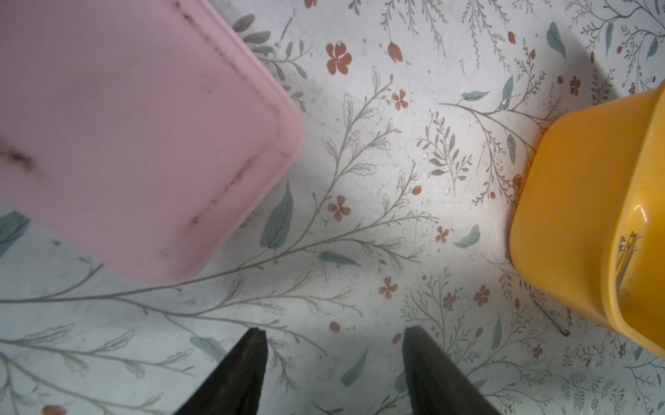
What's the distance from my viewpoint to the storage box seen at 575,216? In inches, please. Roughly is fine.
6 inches
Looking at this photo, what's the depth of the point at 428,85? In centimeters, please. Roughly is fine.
16 centimeters
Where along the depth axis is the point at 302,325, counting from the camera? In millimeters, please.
136 millimeters
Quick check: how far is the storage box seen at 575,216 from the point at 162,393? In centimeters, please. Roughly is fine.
25 centimeters
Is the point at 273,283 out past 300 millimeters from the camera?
no
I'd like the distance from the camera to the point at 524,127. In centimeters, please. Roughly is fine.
19 centimeters
